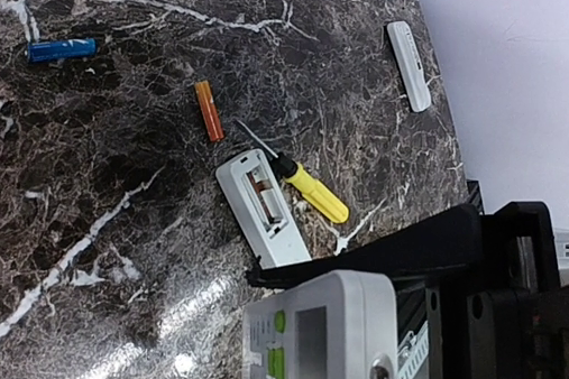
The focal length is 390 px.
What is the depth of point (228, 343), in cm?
26.0
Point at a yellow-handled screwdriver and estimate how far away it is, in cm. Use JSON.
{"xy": [292, 170], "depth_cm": 30.6}
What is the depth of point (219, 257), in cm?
26.2
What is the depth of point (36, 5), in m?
0.163
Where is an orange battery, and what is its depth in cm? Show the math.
Position in the image: (202, 86)
Endpoints: (200, 81), (218, 141)
Span in the image = sqrt((218 - 200)**2 + (141 - 81)**2) = 63 px
True span ~ 4.4 cm
Distance from the camera = focal length * true span / span in the image = 390 * 4.4 / 63 = 27.2 cm
